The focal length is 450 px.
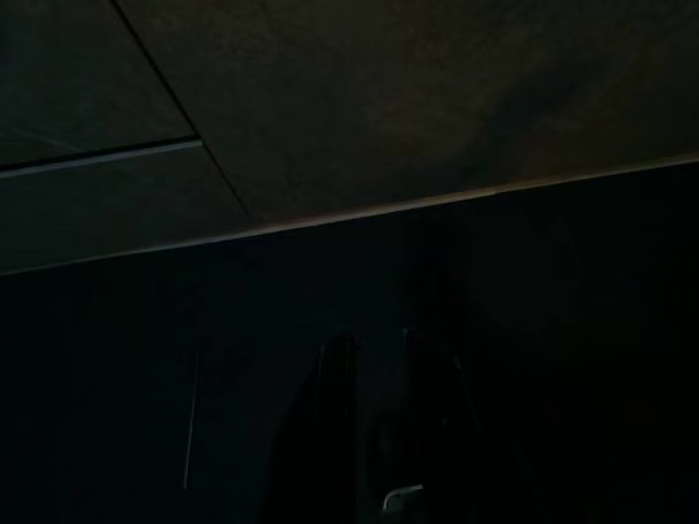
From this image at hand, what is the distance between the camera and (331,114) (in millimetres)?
415

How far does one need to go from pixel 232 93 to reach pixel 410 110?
0.165 meters

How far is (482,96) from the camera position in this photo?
41.6 cm

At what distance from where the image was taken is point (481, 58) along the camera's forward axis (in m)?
0.363

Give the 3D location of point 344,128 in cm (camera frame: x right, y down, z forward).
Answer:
(-1.1, -13.3, 44.4)

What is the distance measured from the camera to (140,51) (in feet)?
1.008

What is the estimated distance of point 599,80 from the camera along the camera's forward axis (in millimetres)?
424

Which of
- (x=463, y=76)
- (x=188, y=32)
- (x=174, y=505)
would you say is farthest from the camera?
(x=174, y=505)

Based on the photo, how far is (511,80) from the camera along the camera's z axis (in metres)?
0.397

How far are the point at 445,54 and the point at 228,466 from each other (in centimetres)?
59.5

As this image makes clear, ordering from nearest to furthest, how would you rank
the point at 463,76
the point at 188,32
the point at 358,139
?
the point at 188,32, the point at 463,76, the point at 358,139

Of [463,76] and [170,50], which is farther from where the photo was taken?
[463,76]

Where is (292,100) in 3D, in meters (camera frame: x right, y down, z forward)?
(-0.056, -0.141, 0.390)

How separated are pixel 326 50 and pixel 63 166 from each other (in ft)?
0.942

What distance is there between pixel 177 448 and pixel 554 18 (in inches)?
26.81

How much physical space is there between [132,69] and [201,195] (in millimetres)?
238

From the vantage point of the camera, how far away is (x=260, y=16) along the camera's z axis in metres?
0.292

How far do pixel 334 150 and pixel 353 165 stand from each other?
0.159ft

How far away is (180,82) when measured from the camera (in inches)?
13.54

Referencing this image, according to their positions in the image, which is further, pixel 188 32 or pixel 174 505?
pixel 174 505

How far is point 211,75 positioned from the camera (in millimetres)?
342

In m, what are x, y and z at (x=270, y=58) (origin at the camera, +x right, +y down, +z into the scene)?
(-0.064, -0.153, 0.334)

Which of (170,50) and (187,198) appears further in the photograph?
(187,198)
